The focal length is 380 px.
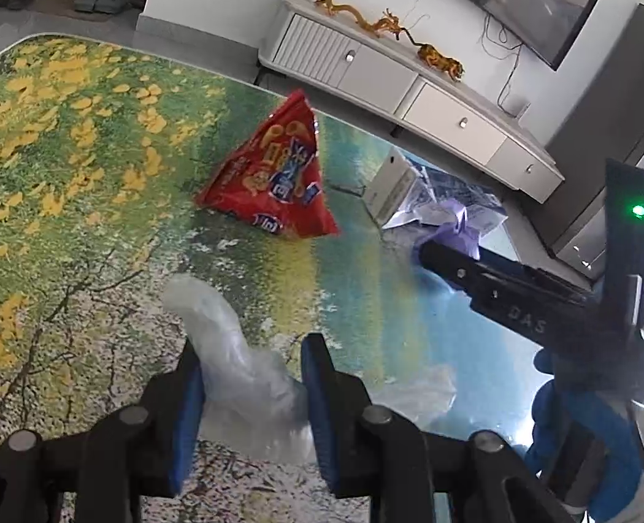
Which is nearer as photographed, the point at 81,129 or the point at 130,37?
the point at 81,129

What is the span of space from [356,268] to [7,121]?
0.847 feet

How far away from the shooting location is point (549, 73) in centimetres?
169.3

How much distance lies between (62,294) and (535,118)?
2.45 meters

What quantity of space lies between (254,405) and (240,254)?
0.11 metres

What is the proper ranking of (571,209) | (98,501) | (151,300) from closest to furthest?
1. (98,501)
2. (151,300)
3. (571,209)

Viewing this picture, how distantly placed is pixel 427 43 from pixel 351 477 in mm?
1890

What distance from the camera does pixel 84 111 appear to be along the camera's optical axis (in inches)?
8.44

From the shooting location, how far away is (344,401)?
0.290 feet

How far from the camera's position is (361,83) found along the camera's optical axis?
4.721 ft

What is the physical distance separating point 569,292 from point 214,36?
1757mm

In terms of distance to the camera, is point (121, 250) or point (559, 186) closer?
point (121, 250)

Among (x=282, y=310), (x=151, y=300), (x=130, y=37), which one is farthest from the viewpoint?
(x=130, y=37)

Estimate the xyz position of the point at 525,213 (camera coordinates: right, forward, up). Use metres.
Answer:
(1.319, 2.147, 0.283)

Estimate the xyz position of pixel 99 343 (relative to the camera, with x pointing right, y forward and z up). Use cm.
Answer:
(-9.1, 13.4, -3.6)

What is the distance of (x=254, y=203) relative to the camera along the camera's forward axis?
214 millimetres

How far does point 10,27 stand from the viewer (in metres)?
0.99

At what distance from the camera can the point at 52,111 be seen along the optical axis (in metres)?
0.20

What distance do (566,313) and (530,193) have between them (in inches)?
85.74

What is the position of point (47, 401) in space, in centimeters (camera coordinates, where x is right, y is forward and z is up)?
(-10.1, 10.8, -5.6)

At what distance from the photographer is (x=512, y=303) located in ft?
0.55

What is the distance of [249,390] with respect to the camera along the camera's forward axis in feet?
0.33

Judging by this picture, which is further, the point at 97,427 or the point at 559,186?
the point at 559,186
